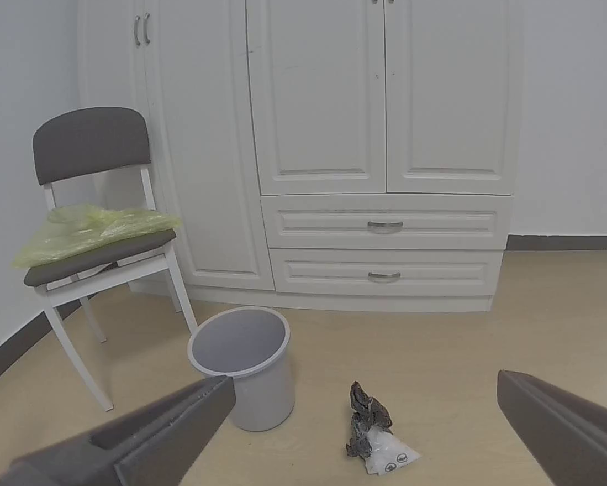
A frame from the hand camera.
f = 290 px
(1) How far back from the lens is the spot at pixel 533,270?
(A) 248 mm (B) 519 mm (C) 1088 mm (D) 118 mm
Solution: (C) 1088 mm
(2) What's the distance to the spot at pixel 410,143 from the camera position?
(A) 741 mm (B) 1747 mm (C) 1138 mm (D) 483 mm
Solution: (A) 741 mm
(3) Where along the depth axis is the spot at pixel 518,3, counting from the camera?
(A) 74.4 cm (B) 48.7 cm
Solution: (B) 48.7 cm
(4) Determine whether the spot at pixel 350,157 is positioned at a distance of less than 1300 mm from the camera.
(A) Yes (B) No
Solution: (A) Yes
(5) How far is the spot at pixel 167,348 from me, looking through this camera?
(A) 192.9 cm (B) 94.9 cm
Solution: (B) 94.9 cm
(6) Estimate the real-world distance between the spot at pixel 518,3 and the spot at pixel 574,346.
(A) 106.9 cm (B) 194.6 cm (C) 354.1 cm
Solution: (A) 106.9 cm
